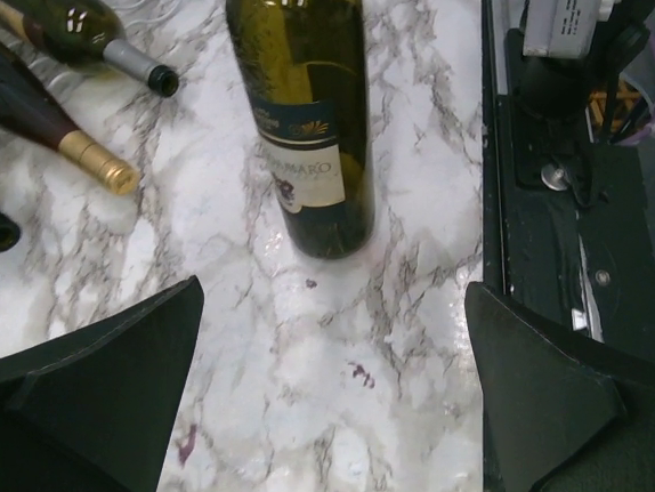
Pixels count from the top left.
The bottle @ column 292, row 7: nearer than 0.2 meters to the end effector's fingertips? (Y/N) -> Y.
